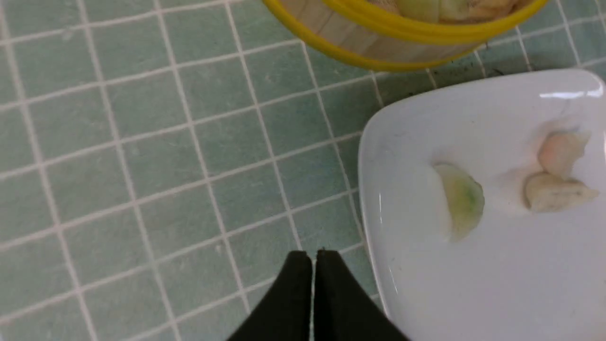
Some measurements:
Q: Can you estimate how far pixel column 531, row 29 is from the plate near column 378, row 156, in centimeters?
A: 20.7 centimeters
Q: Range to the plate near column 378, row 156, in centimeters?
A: 32.0 centimeters
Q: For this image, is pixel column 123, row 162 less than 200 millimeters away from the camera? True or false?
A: False
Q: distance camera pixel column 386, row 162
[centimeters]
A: 32.8 centimeters
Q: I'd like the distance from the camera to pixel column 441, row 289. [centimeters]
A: 33.2 centimeters
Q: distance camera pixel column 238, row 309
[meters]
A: 0.299 meters
